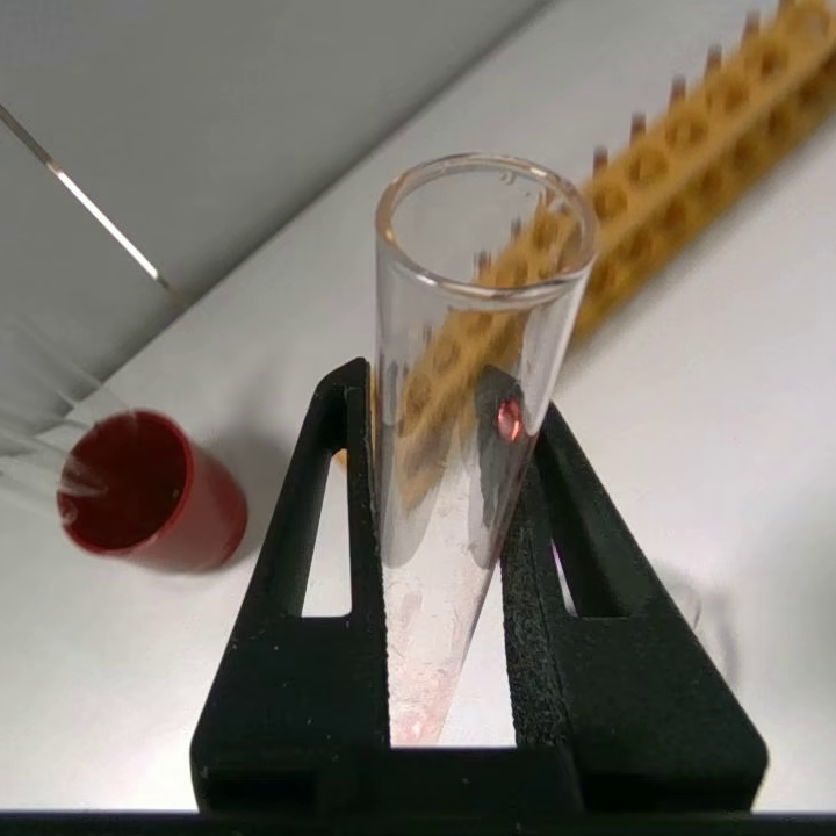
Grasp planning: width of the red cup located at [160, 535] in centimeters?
10.6 cm
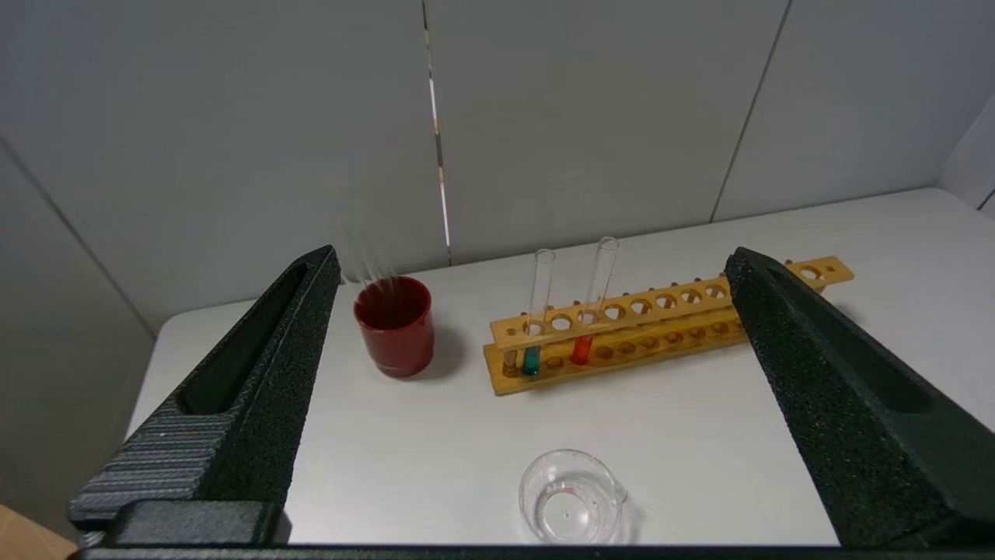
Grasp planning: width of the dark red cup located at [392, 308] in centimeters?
7.3 cm
